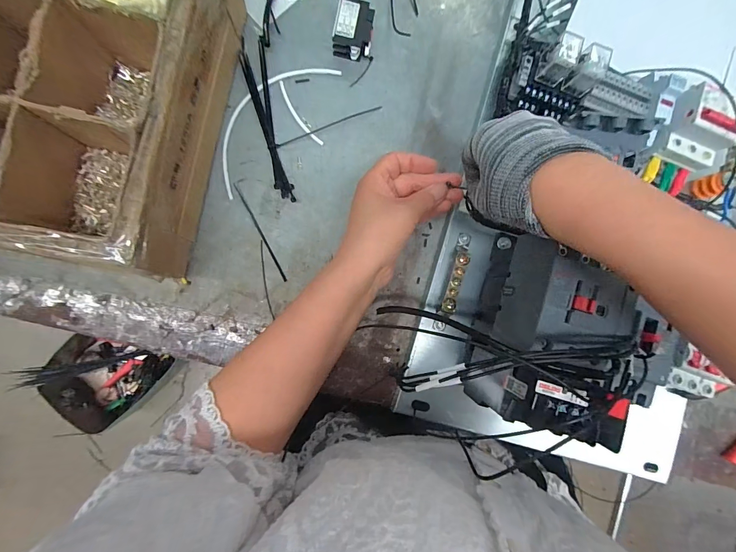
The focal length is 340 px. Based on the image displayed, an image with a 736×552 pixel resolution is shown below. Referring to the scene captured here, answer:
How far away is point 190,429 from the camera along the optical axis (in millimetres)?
256

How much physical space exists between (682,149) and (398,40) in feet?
1.030

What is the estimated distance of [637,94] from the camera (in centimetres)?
34.4

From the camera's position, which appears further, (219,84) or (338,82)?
(338,82)

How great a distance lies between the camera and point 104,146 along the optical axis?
30.6cm

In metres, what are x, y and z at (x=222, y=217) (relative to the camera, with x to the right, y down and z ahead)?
(-0.149, -0.059, 0.351)

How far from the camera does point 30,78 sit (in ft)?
0.801

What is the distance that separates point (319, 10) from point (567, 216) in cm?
33.8

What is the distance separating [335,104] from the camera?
1.203ft

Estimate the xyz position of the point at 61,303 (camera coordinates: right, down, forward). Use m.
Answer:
(-0.296, 0.027, 0.331)

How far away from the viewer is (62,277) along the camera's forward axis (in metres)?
0.335

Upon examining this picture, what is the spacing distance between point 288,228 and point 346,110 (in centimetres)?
14.2

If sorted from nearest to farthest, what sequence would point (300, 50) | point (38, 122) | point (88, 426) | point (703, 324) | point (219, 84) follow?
point (703, 324) → point (38, 122) → point (219, 84) → point (300, 50) → point (88, 426)

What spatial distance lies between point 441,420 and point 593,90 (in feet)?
1.202

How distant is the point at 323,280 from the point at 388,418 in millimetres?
191

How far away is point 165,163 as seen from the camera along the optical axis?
0.878 ft

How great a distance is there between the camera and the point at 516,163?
0.741 ft

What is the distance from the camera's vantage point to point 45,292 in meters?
0.329

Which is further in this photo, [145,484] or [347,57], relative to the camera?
[347,57]

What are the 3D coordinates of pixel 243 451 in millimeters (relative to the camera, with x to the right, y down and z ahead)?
(-95, 133, 260)

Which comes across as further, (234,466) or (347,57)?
(347,57)

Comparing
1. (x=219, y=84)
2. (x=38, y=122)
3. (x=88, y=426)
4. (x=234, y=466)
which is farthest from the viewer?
(x=88, y=426)

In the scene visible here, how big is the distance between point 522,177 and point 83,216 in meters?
0.357
